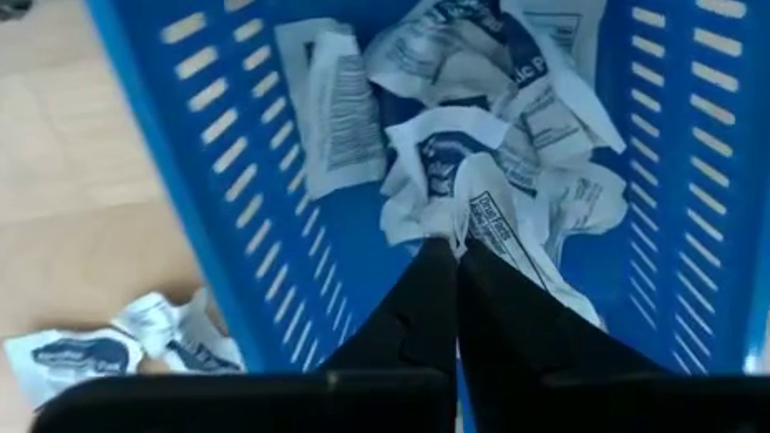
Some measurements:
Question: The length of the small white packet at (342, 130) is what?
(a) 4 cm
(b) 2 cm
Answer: (a)

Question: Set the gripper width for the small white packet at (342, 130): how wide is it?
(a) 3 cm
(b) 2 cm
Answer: (b)

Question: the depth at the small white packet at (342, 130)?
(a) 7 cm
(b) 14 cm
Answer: (b)

